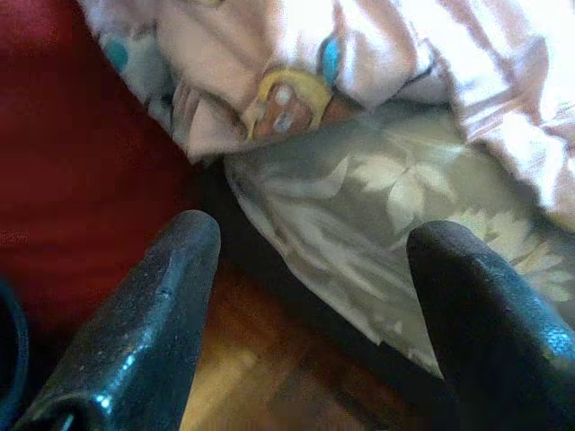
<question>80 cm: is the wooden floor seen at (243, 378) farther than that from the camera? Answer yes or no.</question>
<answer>No.</answer>
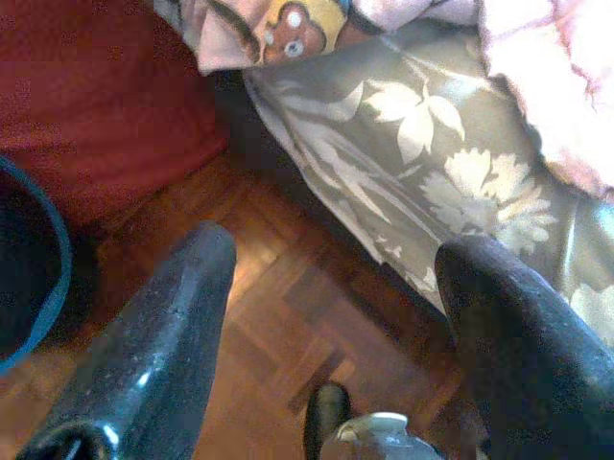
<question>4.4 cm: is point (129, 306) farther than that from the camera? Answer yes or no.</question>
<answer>Yes.</answer>
